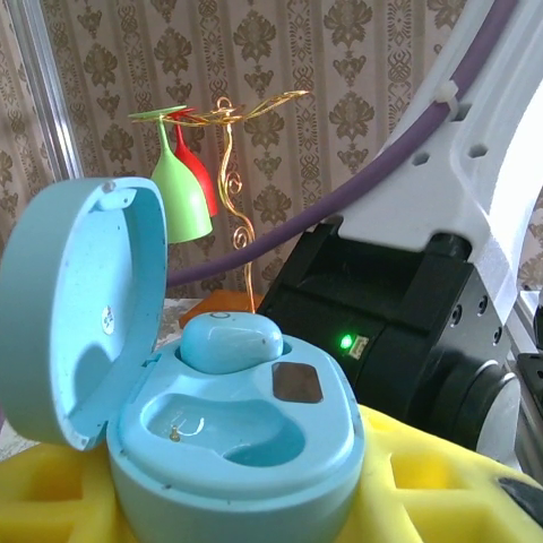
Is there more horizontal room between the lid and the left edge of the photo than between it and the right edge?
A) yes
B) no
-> B) no
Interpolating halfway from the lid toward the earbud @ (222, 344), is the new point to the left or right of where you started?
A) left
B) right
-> B) right
